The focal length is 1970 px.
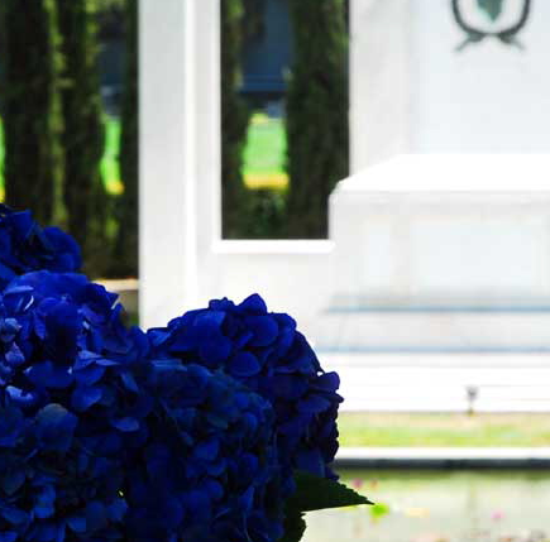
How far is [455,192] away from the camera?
43.8ft

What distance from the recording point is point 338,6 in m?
21.1

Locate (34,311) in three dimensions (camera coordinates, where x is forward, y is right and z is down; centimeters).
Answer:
(208, -25, 4)

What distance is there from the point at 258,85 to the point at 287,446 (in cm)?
3841

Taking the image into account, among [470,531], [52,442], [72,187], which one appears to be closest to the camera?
[52,442]

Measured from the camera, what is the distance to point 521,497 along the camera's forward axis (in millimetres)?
8664

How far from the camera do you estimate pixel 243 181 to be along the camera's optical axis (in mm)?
21060

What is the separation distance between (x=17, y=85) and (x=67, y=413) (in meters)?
18.1

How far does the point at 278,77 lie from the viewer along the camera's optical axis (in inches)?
1612

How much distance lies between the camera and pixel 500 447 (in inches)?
381

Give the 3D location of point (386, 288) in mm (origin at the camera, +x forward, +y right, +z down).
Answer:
(13426, 757, 120)

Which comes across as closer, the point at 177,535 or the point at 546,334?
the point at 177,535

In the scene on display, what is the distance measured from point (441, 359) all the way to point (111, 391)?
11.0m

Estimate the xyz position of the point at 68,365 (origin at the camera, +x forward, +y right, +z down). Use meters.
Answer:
(2.04, -0.21, 0.10)

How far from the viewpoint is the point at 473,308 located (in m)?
13.4

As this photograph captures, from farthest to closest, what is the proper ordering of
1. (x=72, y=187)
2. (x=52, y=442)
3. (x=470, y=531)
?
(x=72, y=187) → (x=470, y=531) → (x=52, y=442)

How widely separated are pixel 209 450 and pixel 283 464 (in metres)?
0.25

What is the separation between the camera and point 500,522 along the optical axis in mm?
8092

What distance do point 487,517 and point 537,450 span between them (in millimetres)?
1275

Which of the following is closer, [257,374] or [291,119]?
[257,374]

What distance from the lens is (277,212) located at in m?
22.4

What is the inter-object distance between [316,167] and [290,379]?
1850cm

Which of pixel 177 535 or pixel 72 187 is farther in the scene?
pixel 72 187
